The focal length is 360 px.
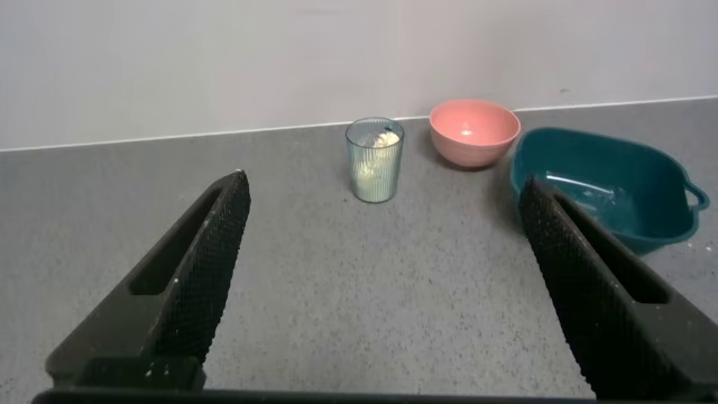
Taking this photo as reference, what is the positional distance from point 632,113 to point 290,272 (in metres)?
0.748

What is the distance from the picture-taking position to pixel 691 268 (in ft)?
1.483

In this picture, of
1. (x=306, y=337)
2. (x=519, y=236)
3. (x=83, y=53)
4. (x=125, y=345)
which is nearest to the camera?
(x=125, y=345)

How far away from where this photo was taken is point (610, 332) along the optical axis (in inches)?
3.06

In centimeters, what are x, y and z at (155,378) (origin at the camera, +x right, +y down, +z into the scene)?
(-3.3, 3.0, 6.1)

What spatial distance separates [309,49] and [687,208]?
59.8 centimetres

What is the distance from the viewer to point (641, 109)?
742 millimetres

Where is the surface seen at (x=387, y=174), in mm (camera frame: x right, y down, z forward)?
(52, -38, 529)

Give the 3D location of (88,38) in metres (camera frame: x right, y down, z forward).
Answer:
(-0.454, -0.279, 0.617)

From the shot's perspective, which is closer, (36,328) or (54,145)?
(36,328)

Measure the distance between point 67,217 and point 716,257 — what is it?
927mm

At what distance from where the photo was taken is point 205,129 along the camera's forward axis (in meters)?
0.739

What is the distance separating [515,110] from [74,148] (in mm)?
900

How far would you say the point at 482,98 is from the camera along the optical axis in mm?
734

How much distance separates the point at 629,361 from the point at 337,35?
0.660 meters

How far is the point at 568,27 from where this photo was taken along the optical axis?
0.657 m

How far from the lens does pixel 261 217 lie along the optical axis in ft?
1.814

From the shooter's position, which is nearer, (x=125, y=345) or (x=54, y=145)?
(x=125, y=345)

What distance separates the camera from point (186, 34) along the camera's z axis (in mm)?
623

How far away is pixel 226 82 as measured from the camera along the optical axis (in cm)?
68.0

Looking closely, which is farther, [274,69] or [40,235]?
[274,69]

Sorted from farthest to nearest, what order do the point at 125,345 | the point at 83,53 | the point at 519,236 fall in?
1. the point at 83,53
2. the point at 519,236
3. the point at 125,345

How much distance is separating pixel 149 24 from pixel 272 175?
32.8cm
